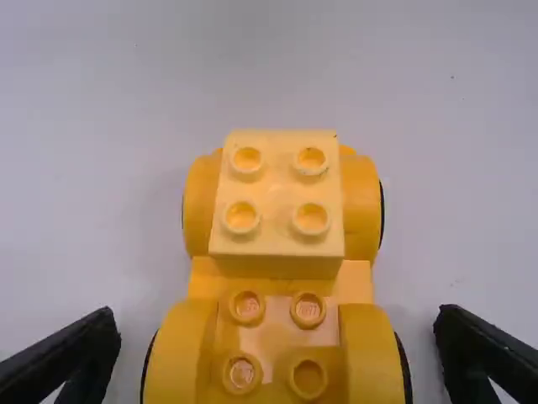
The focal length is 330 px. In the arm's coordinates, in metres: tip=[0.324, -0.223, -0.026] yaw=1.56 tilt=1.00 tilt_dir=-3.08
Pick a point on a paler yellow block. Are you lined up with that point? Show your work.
Paler yellow block: at (277, 194)
Spot straight below the gripper: (277, 324)
Offset right in the picture ≈ 0.004 m
Offset up in the picture ≈ 0.025 m
Picture right, in the arm's axes = (cos(yaw), sin(yaw)) = (cos(1.56), sin(1.56)) = (0.011, 1.000)
Picture up, in the arm's axes = (-sin(yaw), cos(yaw)) = (-1.000, 0.011)
Move = offset right · picture right + offset up · picture up = 0.004 · (0.011, 1.000) + 0.025 · (-1.000, 0.011) = (-0.025, 0.004) m
New position = tip + move = (0.324, -0.223) + (-0.025, 0.004) = (0.299, -0.219) m
Length of the move = √((-0.025)² + 0.004²) = 0.025 m
Lined up (within 0.02 m)? 0.025 ≥ 0.02, so no
